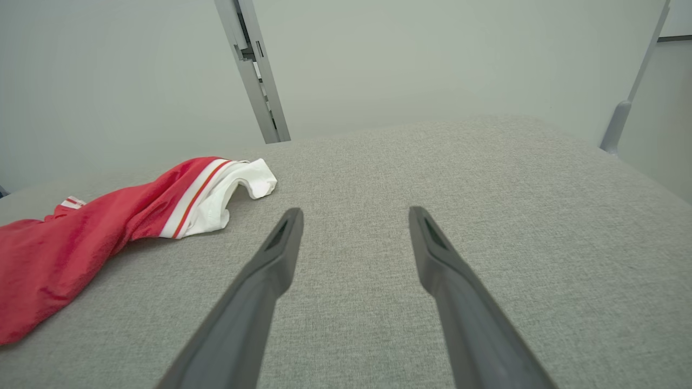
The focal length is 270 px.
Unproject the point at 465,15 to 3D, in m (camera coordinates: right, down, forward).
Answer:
(0.271, -0.404, 0.594)

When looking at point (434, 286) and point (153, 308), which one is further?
point (153, 308)

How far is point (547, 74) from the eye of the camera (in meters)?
0.665

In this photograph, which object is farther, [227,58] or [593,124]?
[593,124]

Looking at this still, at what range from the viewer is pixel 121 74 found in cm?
65.7

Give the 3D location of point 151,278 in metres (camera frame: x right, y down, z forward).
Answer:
(-0.171, 0.075, 0.230)

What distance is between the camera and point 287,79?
67.0 cm

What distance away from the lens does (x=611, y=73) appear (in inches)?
25.97

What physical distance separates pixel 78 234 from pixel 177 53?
567 mm

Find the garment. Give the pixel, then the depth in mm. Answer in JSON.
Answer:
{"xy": [81, 238], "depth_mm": 240}

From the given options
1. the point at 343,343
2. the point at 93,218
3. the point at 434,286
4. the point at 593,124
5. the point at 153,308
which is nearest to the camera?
the point at 434,286

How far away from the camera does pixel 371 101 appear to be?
70.3 cm

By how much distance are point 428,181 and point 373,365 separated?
19.0 cm

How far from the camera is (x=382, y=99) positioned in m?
0.700

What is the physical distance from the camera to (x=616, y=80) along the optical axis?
0.670 m

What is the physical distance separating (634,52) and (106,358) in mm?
1114

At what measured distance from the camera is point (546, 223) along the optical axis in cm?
22.6

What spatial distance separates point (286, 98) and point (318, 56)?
0.431ft
